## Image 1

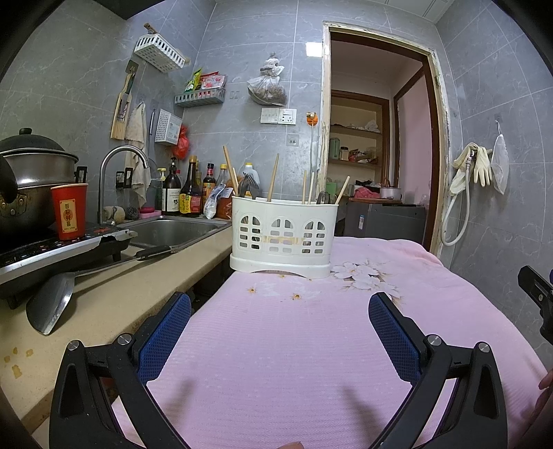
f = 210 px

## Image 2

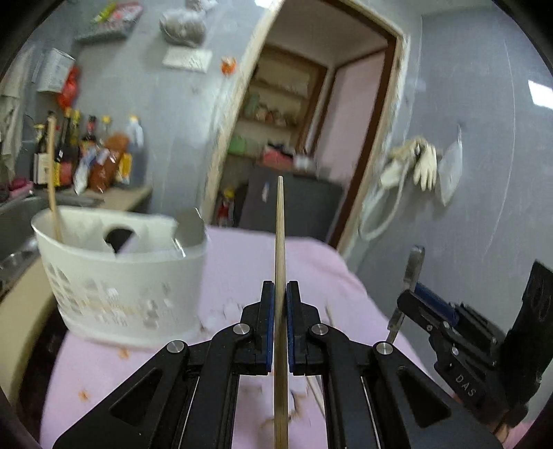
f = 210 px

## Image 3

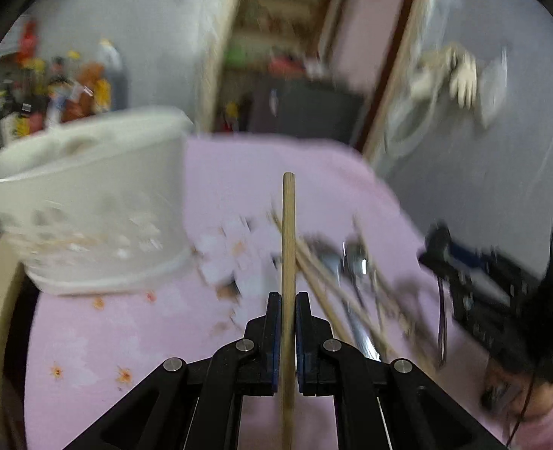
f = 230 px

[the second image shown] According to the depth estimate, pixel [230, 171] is 199 cm from the camera.
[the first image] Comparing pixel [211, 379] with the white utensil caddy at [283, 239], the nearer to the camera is pixel [211, 379].
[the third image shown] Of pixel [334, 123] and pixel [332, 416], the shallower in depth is pixel [332, 416].
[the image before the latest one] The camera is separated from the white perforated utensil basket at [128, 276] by 13 cm.
